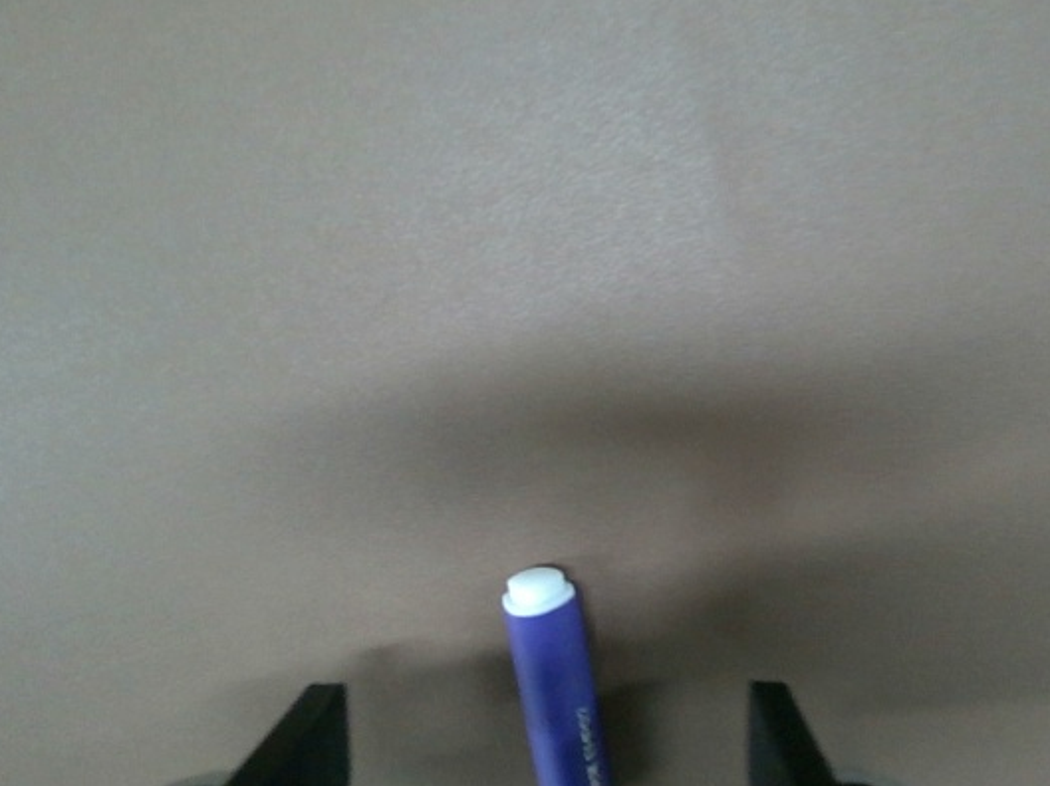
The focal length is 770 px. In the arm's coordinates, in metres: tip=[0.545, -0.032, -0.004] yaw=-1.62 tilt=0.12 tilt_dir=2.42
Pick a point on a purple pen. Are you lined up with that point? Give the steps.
Purple pen: at (558, 717)
Where the gripper would land: (547, 708)
Offset right in the picture ≈ 0.003 m
Offset up in the picture ≈ 0.001 m
Picture right, in the arm's axes = (cos(yaw), sin(yaw)) = (cos(-1.62), sin(-1.62)) = (-0.049, -0.999)
Picture up, in the arm's axes = (-sin(yaw), cos(yaw)) = (0.999, -0.049)
Move = offset right * picture right + offset up * picture up = 0.003 * (-0.049, -0.999) + 0.001 * (0.999, -0.049) = (0.001, -0.003) m
Goal = tip + move = (0.545, -0.032) + (0.001, -0.003) = (0.546, -0.035) m
Length of the move = sqrt(0.001^2 + (-0.003)^2) = 0.003 m
Lined up (within 0.02 m)? 0.003 < 0.02, so yes
